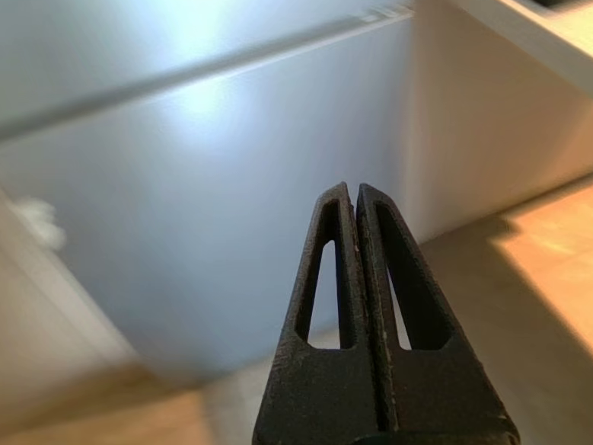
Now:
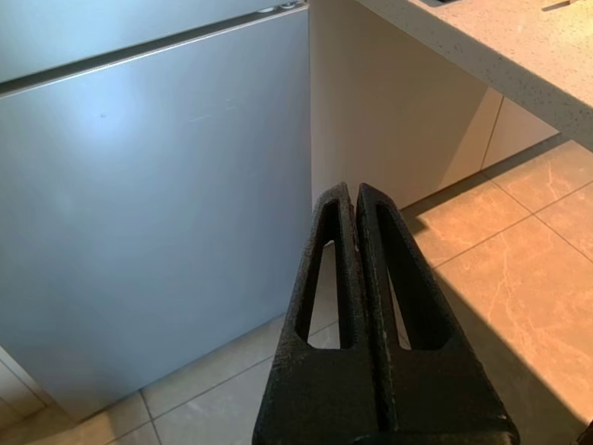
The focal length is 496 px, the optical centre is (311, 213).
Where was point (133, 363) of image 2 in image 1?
[224, 347]
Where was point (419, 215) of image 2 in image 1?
[515, 219]
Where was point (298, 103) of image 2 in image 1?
[394, 107]
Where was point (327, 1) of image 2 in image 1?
[431, 7]
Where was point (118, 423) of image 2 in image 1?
[209, 400]
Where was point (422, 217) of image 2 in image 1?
[517, 221]
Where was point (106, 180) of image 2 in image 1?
[209, 179]
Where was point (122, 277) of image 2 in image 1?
[219, 268]
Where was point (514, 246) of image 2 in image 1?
out of view
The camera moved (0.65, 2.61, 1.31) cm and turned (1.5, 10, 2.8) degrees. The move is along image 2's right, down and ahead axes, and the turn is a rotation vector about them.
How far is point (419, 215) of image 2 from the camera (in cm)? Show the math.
In image 1: (515, 219)
Lens distortion: small
With the camera's turn undone = (515, 219) rotated by (-1.5, -10, -2.8) degrees = (420, 224)
Parallax in y = 224 - 215 = 9 px, too small to triangulate
Depth by eye: about 150.0 cm
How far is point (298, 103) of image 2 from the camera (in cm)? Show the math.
In image 1: (394, 107)
Lens distortion: small
With the camera's turn undone = (394, 107) rotated by (-1.5, -10, -2.8) degrees = (302, 120)
Parallax in y = 120 - 103 = 17 px
Pixels from centre = 120 - 213 = -93 px
Depth = (focal length * move down - pixels from centre * move ahead) / parallax = (496 * 2.61 - (-93) * 1.31) / 17 = (1294.56 - (-121.83)) / 17 = 1416.39 / 17 = 83.3 cm
